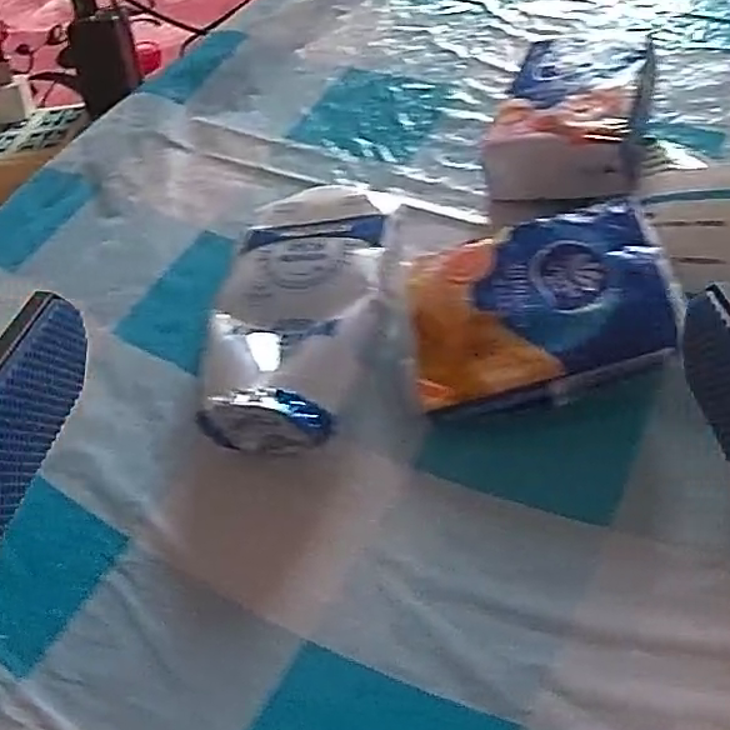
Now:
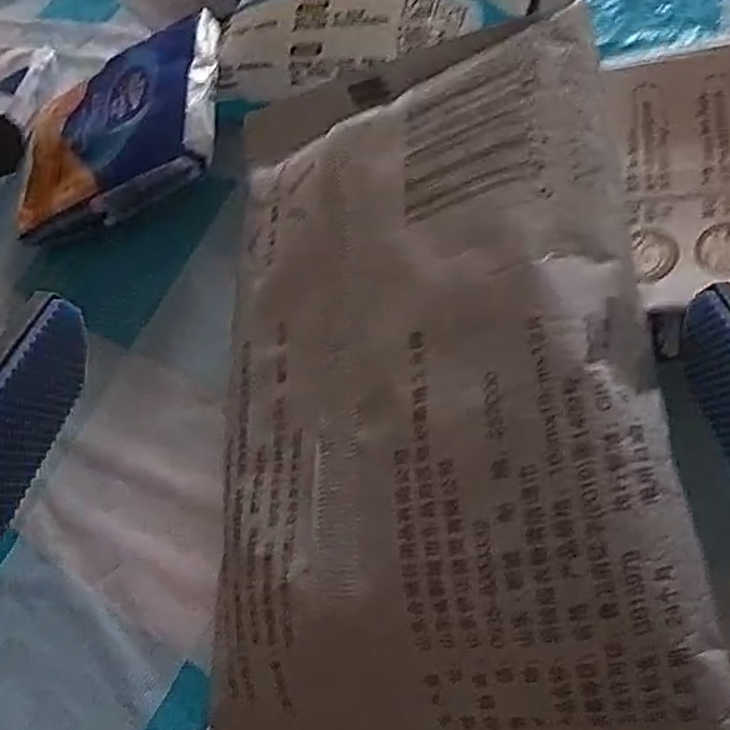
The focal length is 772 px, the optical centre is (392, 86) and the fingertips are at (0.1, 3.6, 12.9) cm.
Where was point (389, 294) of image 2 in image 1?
out of view
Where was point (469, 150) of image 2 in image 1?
out of view
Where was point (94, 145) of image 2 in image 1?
[540, 324]
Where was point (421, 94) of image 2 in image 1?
out of view
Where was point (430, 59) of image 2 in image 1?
out of view
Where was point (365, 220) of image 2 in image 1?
out of view
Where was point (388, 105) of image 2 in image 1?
out of view
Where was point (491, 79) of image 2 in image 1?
out of view
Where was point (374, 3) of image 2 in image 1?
out of view
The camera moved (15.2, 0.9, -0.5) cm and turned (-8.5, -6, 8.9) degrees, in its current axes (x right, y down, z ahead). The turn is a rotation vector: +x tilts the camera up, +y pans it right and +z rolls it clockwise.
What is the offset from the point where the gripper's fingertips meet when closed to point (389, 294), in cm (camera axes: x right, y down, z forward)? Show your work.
Match in image 1: out of view, so can't triangulate
Estimated depth ≈ 11.7 cm
Right of the camera = (x - centre x) · depth / focal length = (389 - 392) · 11.7 / 772 = 0.0 cm
Down from the camera = (y - centre y) · depth / focal length = (294 - 86) · 11.7 / 772 = 3.2 cm
From the fingertips = (right, down, depth) - fingertips = (0.0, 3.2, 11.7) - (0.1, 3.6, 12.9) = (-0.1, -0.4, -1.2) cm
Between the fingers? yes
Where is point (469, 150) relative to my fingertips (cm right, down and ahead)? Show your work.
Match in image 1: out of view, so can't triangulate
Estimated depth ≈ 12.1 cm
Right of the camera = (x - centre x) · depth / focal length = (469 - 392) · 12.1 / 772 = 1.2 cm
Down from the camera = (y - centre y) · depth / focal length = (150 - 86) · 12.1 / 772 = 1.0 cm
From the fingertips = (right, down, depth) - fingertips = (1.2, 1.0, 12.1) - (0.1, 3.6, 12.9) = (1.1, -2.6, -0.8) cm
Between the fingers? no
